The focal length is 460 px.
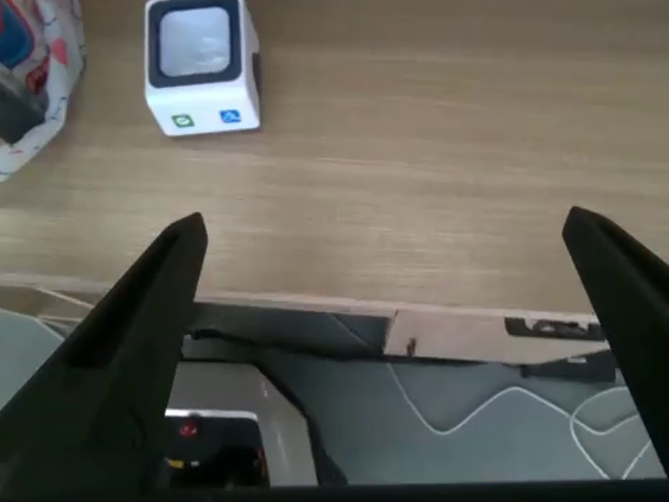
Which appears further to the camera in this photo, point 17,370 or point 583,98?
point 17,370

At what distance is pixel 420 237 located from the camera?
393 millimetres

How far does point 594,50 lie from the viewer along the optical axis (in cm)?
44.8

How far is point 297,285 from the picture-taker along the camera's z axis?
0.385 meters

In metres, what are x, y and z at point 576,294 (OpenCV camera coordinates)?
(0.203, 0.037, 0.374)

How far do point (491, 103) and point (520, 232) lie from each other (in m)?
0.134

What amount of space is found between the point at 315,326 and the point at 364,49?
79.0 centimetres

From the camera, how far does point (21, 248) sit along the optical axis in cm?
40.6

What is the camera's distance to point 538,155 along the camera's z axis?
41.4 cm

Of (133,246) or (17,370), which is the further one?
(17,370)

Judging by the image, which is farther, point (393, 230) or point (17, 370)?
point (17, 370)

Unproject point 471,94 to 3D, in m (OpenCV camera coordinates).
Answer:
(0.134, -0.153, 0.439)

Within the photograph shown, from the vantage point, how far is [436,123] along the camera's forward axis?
16.91 inches

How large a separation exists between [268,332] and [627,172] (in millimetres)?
901

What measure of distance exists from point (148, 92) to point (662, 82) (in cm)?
48.5

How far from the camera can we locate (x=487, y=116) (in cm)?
43.0

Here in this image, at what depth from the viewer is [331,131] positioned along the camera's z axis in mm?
432

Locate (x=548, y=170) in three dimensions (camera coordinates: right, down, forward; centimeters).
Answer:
(19.5, -7.3, 40.9)

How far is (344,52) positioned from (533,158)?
0.214 m

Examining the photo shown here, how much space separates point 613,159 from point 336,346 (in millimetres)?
843

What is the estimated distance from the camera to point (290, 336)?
3.750 ft
